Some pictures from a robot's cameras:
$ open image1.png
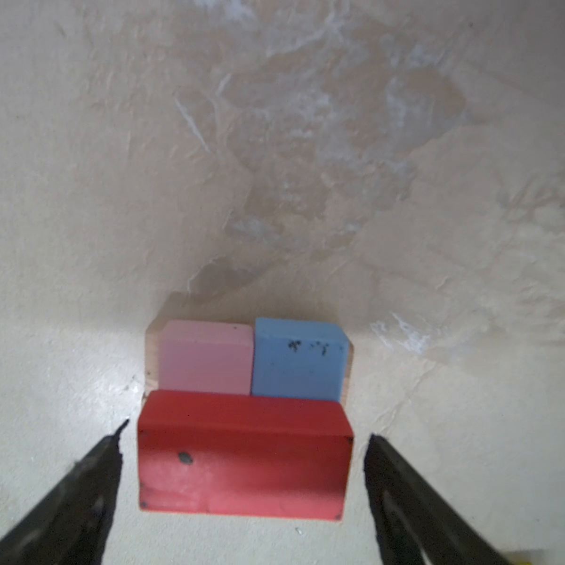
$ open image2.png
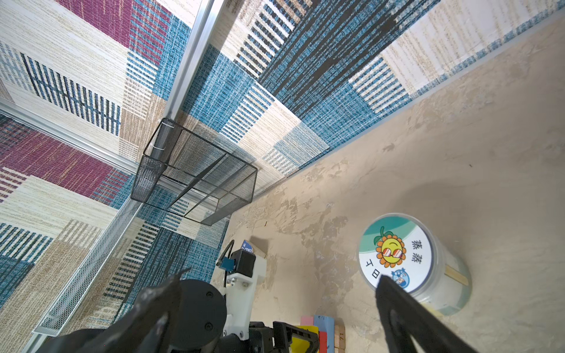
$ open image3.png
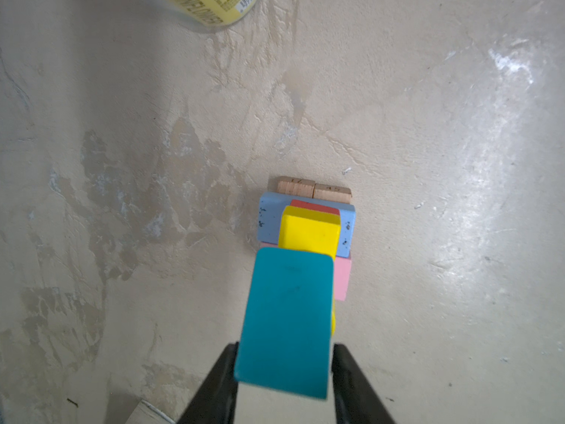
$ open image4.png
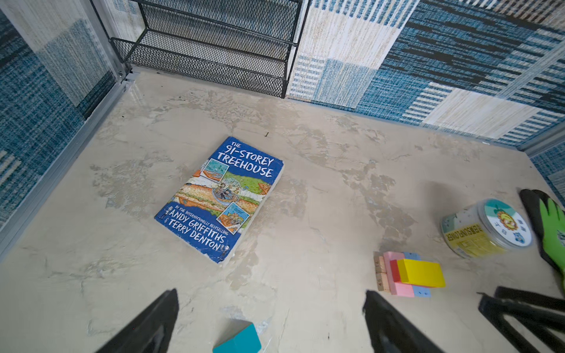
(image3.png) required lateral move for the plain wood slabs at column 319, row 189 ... right
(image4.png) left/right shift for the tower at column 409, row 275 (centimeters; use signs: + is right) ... +20
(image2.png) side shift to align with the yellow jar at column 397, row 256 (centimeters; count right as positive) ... +12
